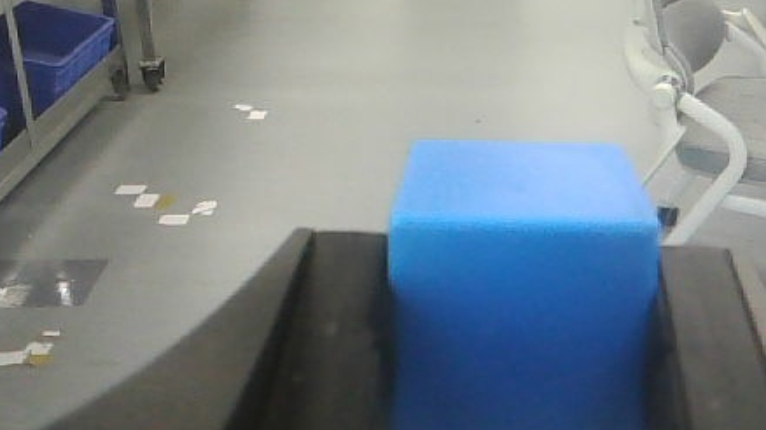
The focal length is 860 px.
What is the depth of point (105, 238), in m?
1.97
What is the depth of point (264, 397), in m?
0.08
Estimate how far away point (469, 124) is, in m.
2.58
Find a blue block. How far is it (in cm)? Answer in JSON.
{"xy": [525, 242], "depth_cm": 9.8}
